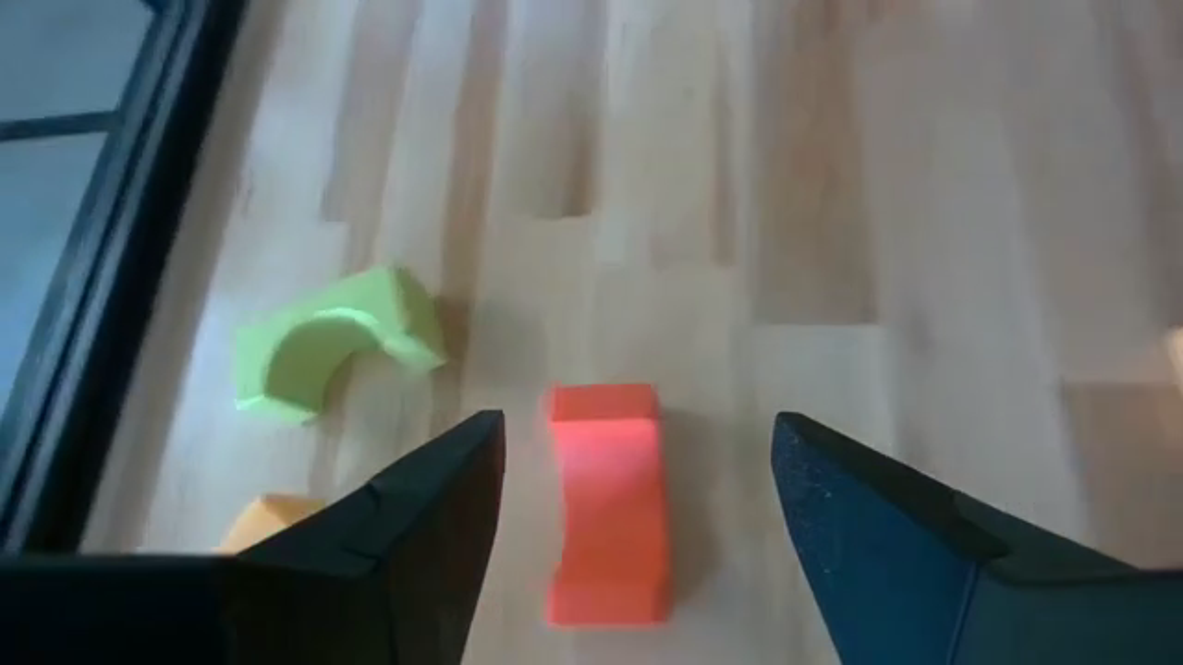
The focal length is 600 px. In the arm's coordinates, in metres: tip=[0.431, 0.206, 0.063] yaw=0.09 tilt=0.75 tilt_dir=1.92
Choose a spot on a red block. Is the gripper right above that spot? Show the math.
Red block: at (607, 503)
Spot straight below the gripper: (689, 491)
Gap right in the image ≈ -0.021 m
Gap up in the image ≈ -0.004 m
Image right, in the arm's axes = (cos(yaw), sin(yaw)) = (cos(0.09), sin(0.09)) = (0.996, 0.090)
Image up, in the arm's axes = (-sin(yaw), cos(yaw)) = (-0.090, 0.996)
Move = gap right × image right + gap up × image up = -0.021 × (0.996, 0.090) + (-0.004) × (-0.090, 0.996) = (-0.021, -0.006) m
Target = tip + move = (0.431, 0.206) + (-0.021, -0.006) = (0.410, 0.200) m
Distance to move = √((-0.021)² + (-0.006)²) = 0.022 m
Lined up (within 0.02 m)? 0.022 ≥ 0.02, so no
